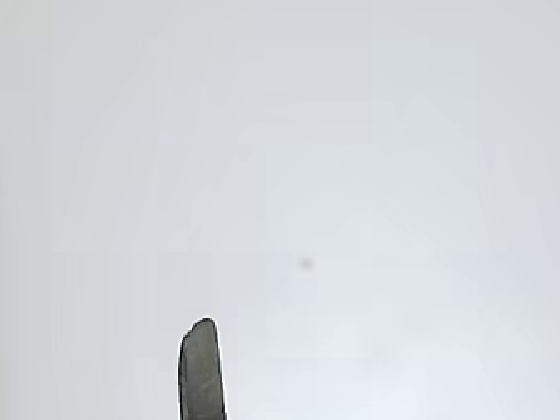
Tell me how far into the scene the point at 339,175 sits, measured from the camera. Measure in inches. 12.6 inches
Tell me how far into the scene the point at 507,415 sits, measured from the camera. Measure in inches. 11.2 inches
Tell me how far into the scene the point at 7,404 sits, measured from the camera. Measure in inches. 11.8 inches
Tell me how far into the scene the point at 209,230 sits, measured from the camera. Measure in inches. 12.5 inches
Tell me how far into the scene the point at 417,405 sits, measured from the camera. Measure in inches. 11.4 inches
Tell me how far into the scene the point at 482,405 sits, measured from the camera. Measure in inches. 11.3 inches
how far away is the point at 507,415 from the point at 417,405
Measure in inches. 0.9 inches
